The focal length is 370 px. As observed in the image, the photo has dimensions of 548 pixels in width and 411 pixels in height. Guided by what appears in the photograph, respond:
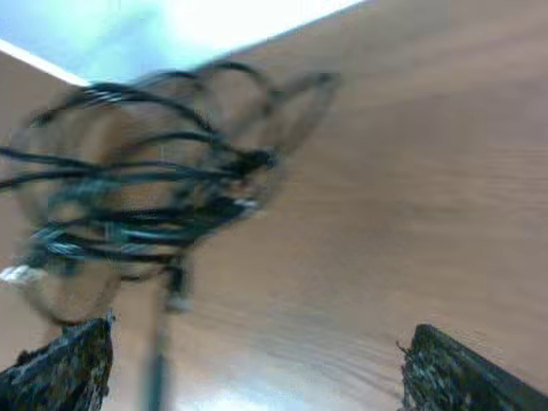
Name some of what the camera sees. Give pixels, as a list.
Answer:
- blurred cables (148, 195)

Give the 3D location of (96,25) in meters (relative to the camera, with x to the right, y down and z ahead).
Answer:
(-0.306, -0.310, 0.625)

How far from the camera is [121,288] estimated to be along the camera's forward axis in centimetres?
63.8

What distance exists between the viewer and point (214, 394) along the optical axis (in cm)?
42.6

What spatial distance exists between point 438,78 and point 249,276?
290mm

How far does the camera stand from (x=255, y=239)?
0.45 meters

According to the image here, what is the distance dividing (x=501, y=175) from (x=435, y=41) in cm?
15.5

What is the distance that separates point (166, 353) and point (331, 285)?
28.0 cm

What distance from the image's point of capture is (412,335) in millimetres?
302

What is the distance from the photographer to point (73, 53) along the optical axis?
73.1cm

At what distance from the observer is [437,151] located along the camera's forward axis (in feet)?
1.09

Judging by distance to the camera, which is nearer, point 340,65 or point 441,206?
point 441,206

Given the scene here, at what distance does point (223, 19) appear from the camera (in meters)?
0.55

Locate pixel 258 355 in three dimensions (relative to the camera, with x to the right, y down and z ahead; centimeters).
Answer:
(-1.7, 16.2, 40.0)

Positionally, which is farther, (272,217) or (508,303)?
(272,217)

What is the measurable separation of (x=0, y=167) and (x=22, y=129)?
0.09 meters

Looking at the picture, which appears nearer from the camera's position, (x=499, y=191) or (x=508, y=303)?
(x=508, y=303)

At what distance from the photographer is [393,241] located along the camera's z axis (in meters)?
0.34
